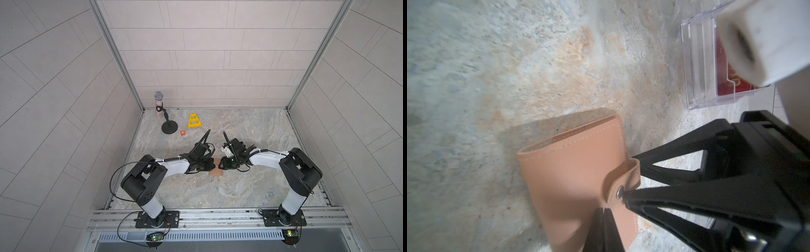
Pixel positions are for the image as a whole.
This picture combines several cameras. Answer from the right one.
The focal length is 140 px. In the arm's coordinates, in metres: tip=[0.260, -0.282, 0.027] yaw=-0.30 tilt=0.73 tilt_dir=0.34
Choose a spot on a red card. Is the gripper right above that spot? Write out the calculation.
Red card: at (722, 87)
Where the gripper would land: (595, 208)
Offset right in the picture ≈ 0.178 m
Offset up in the picture ≈ 0.099 m
Picture right, in the arm's axes = (cos(yaw), sin(yaw)) = (cos(-0.30), sin(-0.30)) = (0.955, -0.296)
Picture up, in the arm's axes = (-sin(yaw), cos(yaw)) = (0.296, 0.955)
Move = offset right · picture right + offset up · picture up = 0.178 · (0.955, -0.296) + 0.099 · (0.296, 0.955) = (0.199, 0.042) m
New position = tip + move = (0.260, -0.282) + (0.199, 0.042) = (0.459, -0.240) m
Distance to move = √(0.199² + 0.042²) = 0.203 m
Lined up (within 0.02 m)? 0.203 ≥ 0.02, so no
